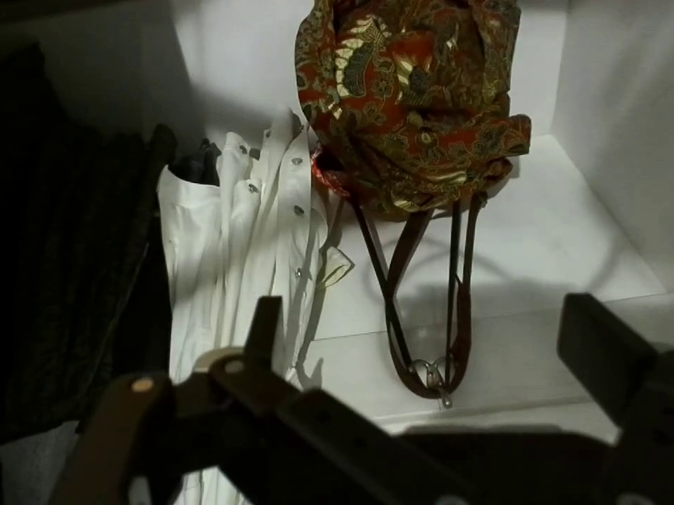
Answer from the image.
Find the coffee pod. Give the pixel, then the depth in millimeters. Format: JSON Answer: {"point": null, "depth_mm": null}
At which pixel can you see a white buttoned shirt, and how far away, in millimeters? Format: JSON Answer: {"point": [244, 239], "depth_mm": 713}
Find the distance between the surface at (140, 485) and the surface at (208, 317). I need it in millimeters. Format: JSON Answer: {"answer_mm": 614}
